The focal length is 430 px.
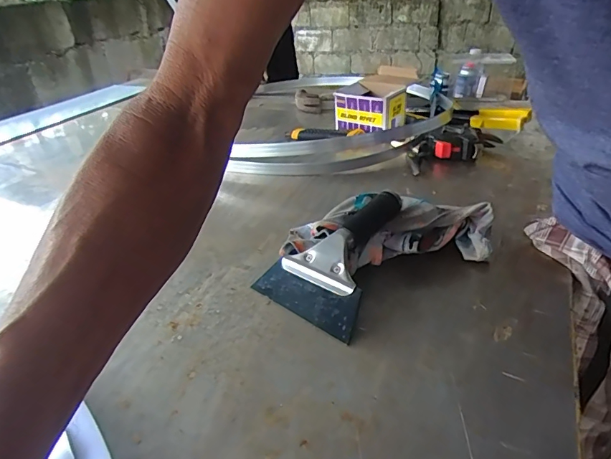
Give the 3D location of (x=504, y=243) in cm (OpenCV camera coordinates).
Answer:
(23.2, 1.6, 49.9)

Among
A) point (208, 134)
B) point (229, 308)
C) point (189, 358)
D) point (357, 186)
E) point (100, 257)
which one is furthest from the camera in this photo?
point (357, 186)

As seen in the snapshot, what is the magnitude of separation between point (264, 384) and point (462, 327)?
182mm

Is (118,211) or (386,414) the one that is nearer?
(118,211)

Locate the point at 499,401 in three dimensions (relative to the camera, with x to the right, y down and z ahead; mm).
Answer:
(142, 126, 314)

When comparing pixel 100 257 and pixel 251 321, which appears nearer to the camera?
pixel 100 257

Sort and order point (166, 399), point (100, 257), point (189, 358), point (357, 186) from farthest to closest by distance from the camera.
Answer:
point (357, 186) > point (189, 358) > point (166, 399) > point (100, 257)

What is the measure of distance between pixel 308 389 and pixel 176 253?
0.148 m

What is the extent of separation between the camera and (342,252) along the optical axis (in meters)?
0.421

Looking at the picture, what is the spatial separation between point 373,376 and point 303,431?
0.242 ft

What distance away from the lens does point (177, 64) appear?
0.879 feet

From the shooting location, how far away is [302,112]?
99.9cm

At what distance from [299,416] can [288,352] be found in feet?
0.211

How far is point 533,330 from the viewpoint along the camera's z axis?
37.4 cm

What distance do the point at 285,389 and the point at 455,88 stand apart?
1.223 meters

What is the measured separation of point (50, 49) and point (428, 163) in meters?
2.121

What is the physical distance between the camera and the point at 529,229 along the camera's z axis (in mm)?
474

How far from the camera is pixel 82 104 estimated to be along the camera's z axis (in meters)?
1.269

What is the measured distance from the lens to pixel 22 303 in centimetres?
20.1

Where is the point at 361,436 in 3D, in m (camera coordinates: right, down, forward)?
(0.039, 0.144, 0.298)

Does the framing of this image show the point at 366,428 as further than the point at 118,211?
Yes

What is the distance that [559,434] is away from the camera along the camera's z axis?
0.294m

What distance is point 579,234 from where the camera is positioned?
43.7cm
